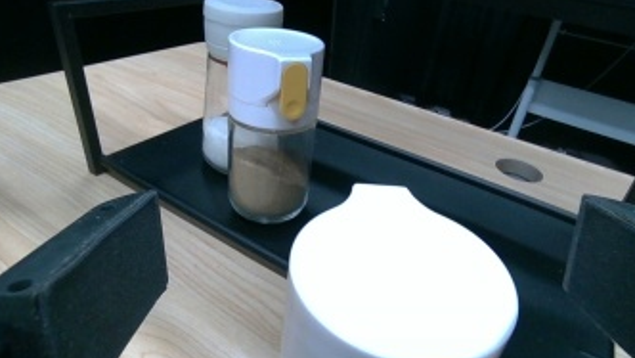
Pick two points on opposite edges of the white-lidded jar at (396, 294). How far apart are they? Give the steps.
Actual span ≈ 5.7 cm
Edge pixels: (289, 294), (517, 294)
Span in the image = 517 - 289 = 228 px
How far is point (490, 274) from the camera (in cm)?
10.9
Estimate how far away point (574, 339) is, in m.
0.245
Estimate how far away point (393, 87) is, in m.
2.173
